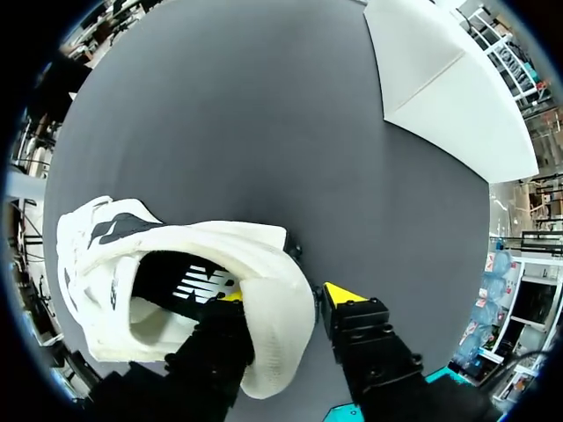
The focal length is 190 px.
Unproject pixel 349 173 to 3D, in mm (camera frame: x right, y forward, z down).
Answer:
(53, 170, -41)

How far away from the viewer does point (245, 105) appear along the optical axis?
159mm

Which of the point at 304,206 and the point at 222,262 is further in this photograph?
the point at 304,206

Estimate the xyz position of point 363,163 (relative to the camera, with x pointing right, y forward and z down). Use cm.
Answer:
(7.0, 17.2, -5.4)

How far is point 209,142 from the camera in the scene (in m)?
0.153

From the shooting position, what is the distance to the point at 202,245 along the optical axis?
2.95 inches

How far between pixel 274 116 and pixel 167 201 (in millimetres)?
133

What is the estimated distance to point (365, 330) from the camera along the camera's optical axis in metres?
0.065

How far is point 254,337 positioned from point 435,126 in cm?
25.0

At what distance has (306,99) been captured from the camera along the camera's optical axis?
0.167m

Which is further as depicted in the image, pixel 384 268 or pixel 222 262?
pixel 384 268

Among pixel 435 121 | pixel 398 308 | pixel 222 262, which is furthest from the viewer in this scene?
pixel 398 308

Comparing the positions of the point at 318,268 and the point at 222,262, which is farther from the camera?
the point at 318,268

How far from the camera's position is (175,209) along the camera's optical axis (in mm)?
147

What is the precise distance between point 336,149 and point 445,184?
17.0 centimetres

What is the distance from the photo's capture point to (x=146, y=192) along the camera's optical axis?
143 mm

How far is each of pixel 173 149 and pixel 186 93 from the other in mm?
75

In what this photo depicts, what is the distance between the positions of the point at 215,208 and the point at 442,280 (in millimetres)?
296

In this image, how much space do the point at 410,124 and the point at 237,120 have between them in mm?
193

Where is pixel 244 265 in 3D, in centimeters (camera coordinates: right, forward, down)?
(-2.1, 7.3, 2.1)

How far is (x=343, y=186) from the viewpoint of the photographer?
0.168m

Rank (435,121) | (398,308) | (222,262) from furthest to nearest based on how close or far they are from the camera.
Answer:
(398,308), (435,121), (222,262)

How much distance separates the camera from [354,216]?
169 millimetres
